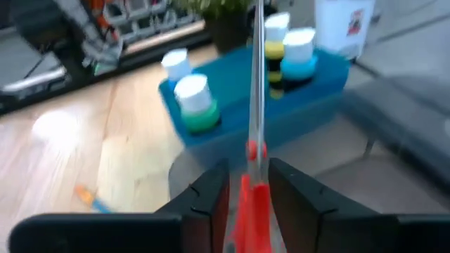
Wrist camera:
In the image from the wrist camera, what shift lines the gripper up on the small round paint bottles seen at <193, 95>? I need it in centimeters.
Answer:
It needs 3.6 centimeters left and 1.7 centimeters up.
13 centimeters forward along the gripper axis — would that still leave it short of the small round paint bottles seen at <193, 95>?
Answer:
no
